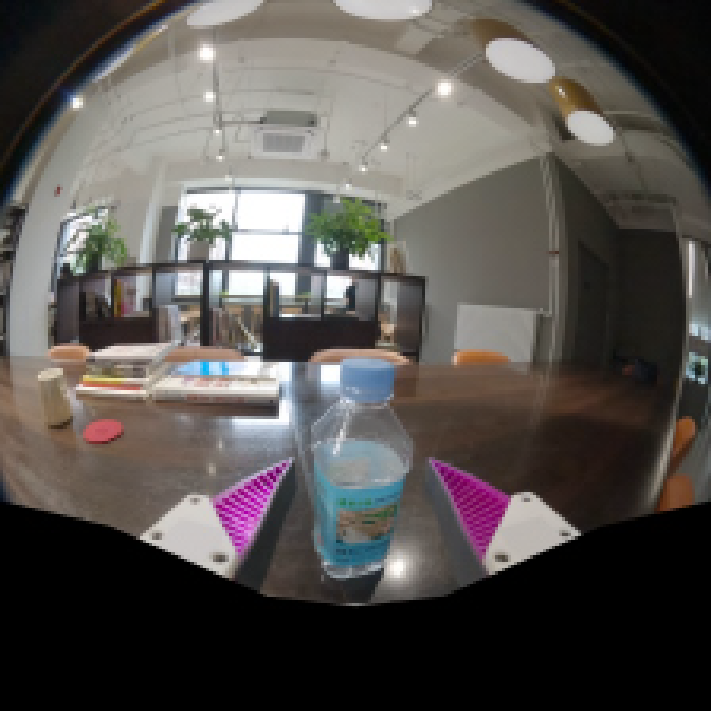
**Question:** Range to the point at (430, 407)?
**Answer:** 0.58 metres

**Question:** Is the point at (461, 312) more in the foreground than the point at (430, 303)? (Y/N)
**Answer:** Y

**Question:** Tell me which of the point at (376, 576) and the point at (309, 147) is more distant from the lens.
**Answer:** the point at (309, 147)

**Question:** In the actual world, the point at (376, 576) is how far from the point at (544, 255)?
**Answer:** 3.38 metres

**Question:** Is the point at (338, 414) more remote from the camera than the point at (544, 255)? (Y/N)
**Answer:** N

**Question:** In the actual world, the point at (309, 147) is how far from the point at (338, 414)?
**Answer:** 4.11 metres

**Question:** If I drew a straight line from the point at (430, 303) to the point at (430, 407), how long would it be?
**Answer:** 4.74 metres

